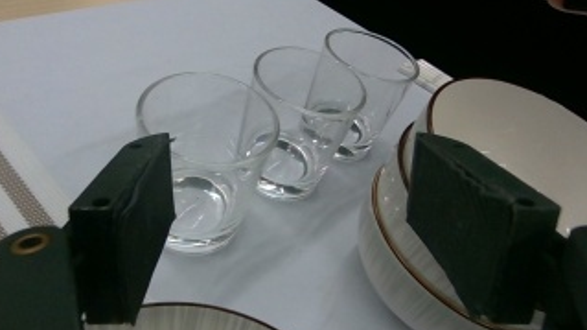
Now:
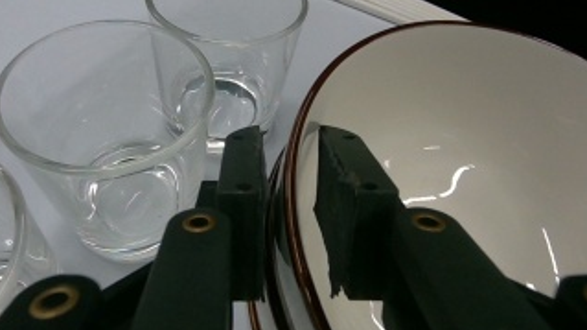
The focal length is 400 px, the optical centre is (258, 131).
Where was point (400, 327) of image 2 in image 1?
on the gripper
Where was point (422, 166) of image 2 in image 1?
hidden
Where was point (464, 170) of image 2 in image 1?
hidden
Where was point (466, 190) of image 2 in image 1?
hidden
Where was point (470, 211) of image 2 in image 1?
hidden
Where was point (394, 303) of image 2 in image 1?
on the gripper
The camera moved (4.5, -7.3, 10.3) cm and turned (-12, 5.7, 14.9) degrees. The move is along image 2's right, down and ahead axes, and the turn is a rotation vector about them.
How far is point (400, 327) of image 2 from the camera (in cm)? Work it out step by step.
Same point in image 1: it moves with the camera, so can't triangulate
Depth by eye ≈ 6.7 cm
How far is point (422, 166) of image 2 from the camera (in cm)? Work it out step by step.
Same point in image 1: hidden, so can't triangulate
Depth by eye ≈ 17.7 cm
